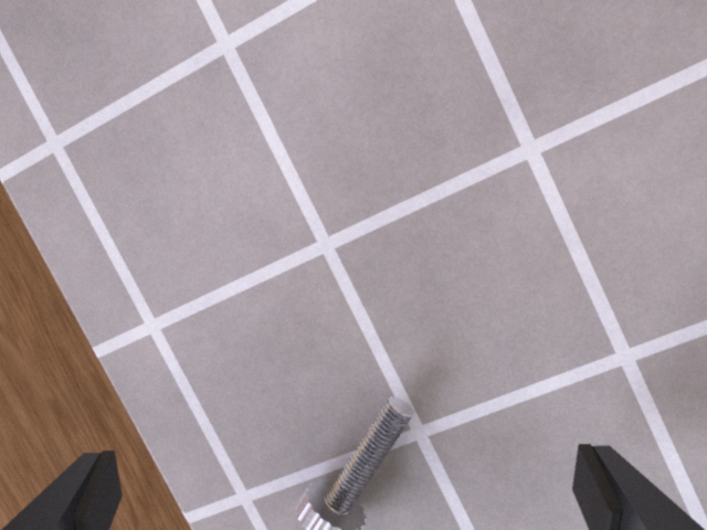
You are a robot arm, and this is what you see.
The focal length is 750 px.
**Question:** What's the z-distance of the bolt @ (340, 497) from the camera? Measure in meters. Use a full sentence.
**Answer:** The distance from the camera to the bolt @ (340, 497) is 0.154 meters.

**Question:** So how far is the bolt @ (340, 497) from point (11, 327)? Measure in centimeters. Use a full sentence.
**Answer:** The straight-line distance between the bolt @ (340, 497) and point (11, 327) is 50.9 centimeters.

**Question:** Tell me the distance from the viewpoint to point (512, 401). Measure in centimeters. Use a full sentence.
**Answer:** The camera is separated from point (512, 401) by 15.3 centimeters.

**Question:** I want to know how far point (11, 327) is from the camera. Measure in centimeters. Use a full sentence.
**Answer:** In camera coordinates, point (11, 327) has a depth of 58.7 centimeters.

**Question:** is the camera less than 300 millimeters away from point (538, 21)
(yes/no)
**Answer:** Yes.

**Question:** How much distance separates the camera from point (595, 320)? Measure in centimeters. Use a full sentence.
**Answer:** Point (595, 320) is at a depth of 14.5 centimeters.

